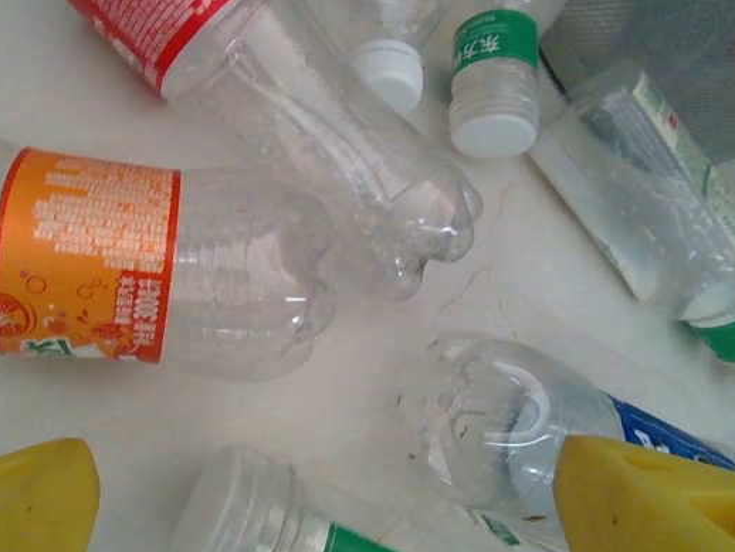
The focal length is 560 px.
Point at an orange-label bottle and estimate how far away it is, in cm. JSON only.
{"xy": [83, 246], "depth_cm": 13.1}
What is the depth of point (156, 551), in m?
0.173
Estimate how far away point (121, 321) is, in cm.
13.7
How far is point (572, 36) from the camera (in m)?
0.340
